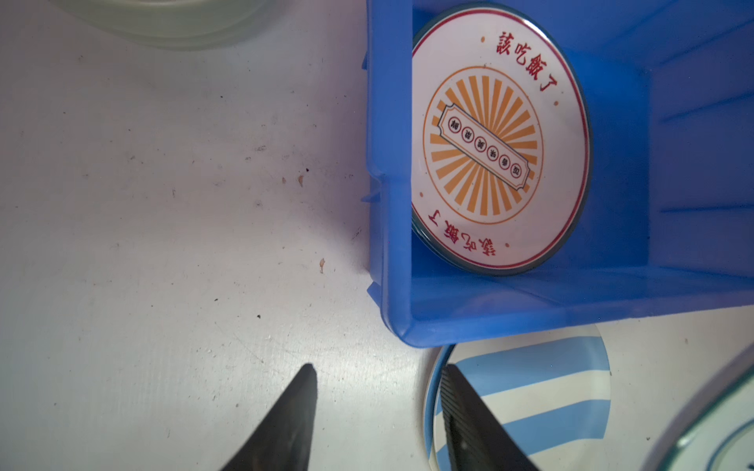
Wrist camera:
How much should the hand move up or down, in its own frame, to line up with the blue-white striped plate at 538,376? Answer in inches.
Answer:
down: 5.7 inches
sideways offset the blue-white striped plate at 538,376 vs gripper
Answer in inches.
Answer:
right: 6.2 inches
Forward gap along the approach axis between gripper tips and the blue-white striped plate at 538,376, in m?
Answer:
0.107 metres
